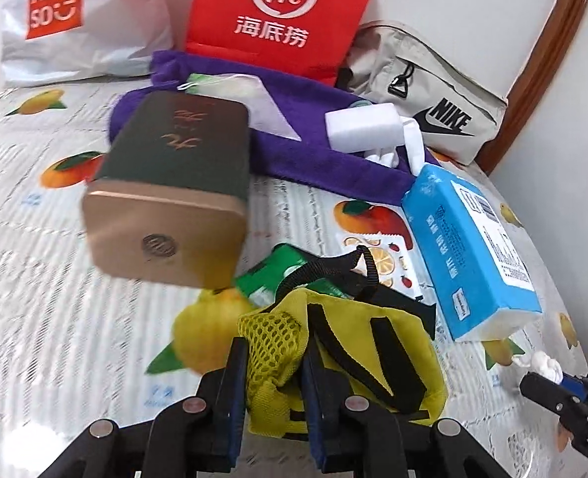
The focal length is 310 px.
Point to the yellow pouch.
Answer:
(342, 365)

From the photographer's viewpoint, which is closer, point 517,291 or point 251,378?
point 251,378

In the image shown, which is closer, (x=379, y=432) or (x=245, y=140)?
(x=379, y=432)

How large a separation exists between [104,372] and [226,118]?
163 mm

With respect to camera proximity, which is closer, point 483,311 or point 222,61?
point 483,311

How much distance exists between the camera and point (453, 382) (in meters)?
0.182

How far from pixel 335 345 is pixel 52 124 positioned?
1.057 feet

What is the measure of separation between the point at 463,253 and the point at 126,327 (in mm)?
235

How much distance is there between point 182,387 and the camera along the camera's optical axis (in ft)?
0.413

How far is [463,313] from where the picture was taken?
7.93 inches

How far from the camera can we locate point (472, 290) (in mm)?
197

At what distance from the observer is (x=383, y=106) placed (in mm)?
301

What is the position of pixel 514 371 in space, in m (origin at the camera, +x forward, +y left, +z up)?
(0.211, -0.210, -0.115)

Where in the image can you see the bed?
(5,282)

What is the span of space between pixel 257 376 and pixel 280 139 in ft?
0.631

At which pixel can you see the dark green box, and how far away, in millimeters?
[174, 192], 125 millimeters

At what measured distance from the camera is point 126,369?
0.121 metres

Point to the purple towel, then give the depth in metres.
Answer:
(303, 157), 0.249 metres

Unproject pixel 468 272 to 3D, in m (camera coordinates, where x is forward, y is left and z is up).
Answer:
(0.204, -0.133, -0.022)

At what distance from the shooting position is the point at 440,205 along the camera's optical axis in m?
0.246

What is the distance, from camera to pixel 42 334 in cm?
11.1

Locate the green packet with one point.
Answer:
(278,271)
